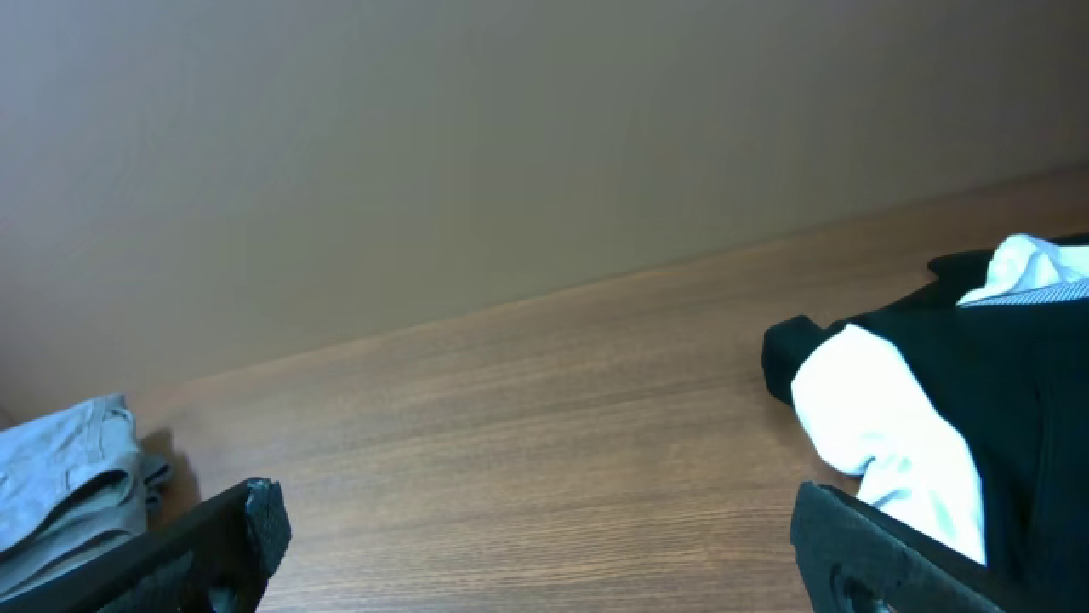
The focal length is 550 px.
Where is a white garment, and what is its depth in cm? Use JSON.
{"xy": [882, 436], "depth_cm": 28.3}
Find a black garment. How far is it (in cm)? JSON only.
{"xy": [996, 358], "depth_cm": 32.0}
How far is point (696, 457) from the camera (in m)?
0.350
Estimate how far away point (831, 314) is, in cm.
43.8
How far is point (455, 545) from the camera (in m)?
0.347
